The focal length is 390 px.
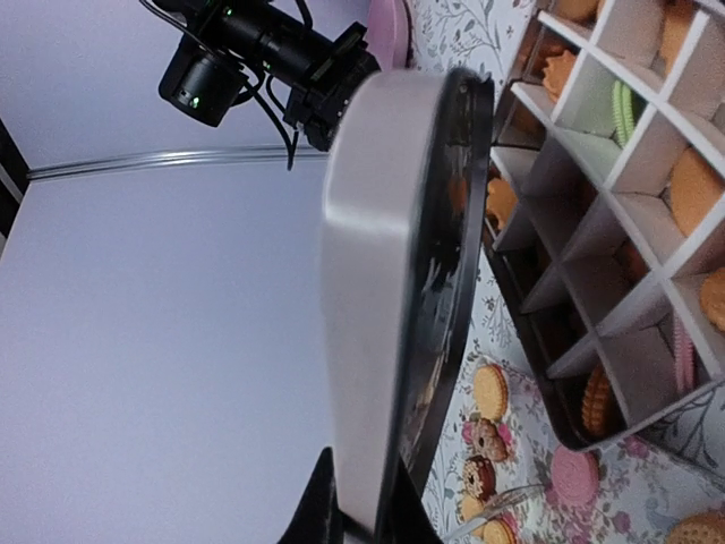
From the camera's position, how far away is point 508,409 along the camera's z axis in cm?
29.4

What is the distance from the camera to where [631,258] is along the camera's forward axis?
0.546 ft

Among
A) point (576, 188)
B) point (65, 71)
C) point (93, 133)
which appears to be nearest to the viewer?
point (576, 188)

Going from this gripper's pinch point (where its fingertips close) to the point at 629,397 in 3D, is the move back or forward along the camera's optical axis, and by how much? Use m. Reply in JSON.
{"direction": "forward", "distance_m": 0.033}

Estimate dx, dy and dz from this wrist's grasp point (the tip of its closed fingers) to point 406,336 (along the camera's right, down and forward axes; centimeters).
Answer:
(0.5, -4.3, -4.7)

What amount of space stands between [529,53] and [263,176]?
0.832 m

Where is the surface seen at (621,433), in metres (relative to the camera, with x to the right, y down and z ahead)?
(0.107, 0.068, 0.123)

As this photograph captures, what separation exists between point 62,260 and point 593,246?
0.998 meters

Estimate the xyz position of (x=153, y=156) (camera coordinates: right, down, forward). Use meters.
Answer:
(-0.540, -0.288, 0.888)

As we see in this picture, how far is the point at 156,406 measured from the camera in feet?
2.089

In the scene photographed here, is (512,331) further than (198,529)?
No

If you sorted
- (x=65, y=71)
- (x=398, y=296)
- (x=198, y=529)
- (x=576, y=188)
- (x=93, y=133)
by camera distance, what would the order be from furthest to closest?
1. (x=93, y=133)
2. (x=65, y=71)
3. (x=198, y=529)
4. (x=576, y=188)
5. (x=398, y=296)

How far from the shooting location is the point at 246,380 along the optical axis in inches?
27.32

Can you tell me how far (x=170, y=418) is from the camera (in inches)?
24.86

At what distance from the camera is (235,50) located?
298 millimetres

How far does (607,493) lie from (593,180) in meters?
0.184

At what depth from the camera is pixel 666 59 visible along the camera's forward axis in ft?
0.410

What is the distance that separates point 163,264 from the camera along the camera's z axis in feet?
2.547

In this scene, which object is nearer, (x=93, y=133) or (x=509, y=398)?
(x=509, y=398)

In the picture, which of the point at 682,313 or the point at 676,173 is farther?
the point at 676,173

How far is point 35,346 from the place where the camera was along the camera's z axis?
62.9cm

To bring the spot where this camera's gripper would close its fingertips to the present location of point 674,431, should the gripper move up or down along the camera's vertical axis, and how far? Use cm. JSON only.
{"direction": "down", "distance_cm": 3.1}

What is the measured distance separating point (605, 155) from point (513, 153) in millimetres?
69

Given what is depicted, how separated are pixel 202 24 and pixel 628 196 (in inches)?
13.40

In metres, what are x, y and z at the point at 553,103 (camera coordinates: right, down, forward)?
(0.104, -0.088, 0.177)

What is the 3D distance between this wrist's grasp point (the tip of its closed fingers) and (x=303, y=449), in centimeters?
63.1

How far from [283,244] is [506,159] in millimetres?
682
